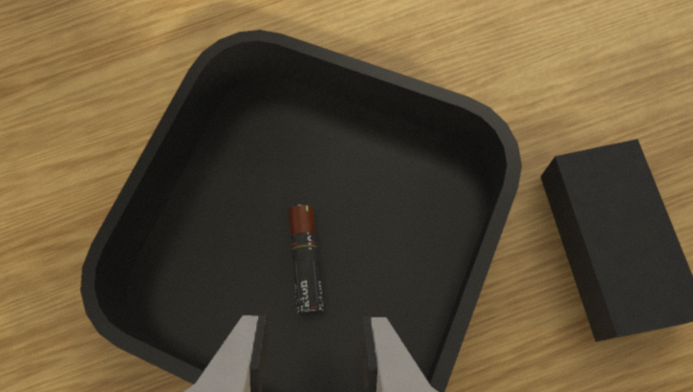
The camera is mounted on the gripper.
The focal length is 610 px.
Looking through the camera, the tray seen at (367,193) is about 265 mm away.
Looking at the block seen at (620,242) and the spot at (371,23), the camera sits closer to the block seen at (620,242).
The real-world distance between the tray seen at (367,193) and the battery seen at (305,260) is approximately 42 mm.
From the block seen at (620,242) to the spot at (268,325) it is 140 mm.
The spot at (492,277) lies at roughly 254 mm from the camera.
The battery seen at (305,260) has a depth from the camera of 246 mm.
